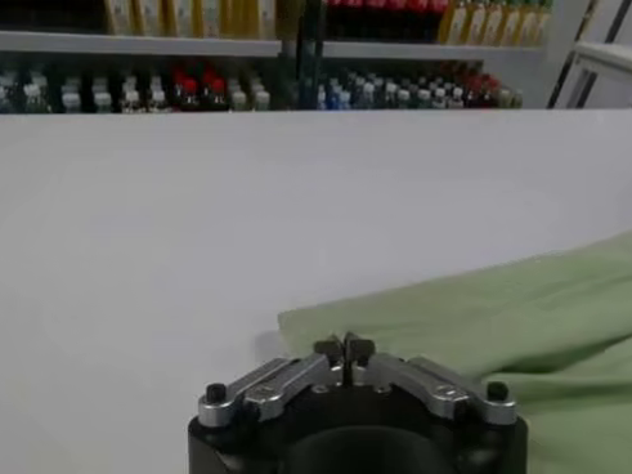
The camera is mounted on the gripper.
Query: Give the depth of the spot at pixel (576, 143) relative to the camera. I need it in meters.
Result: approx. 0.591 m
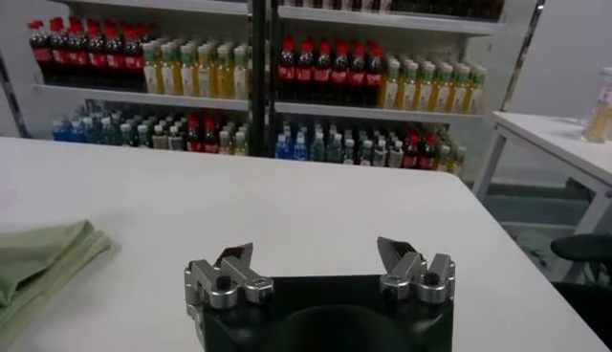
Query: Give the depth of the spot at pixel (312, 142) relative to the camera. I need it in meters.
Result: approx. 1.411 m
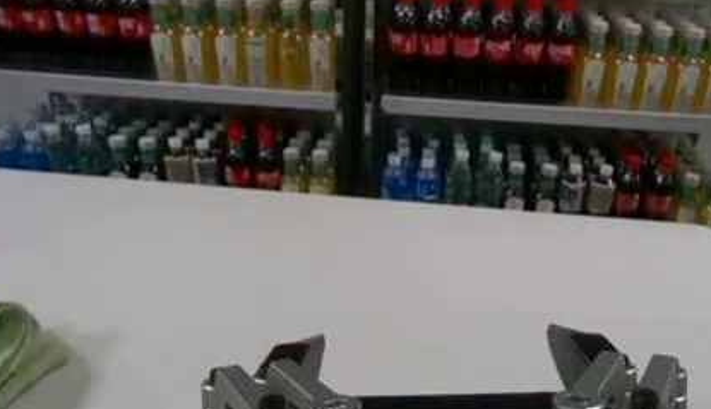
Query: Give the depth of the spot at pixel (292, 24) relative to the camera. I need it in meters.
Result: approx. 1.320 m
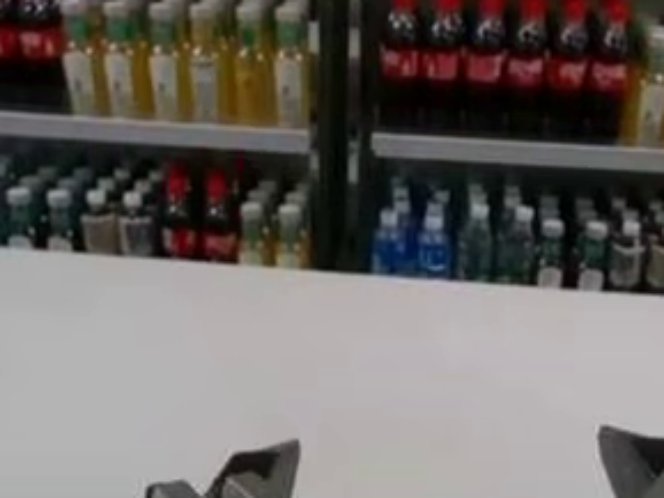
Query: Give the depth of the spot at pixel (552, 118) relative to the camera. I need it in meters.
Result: approx. 1.299 m
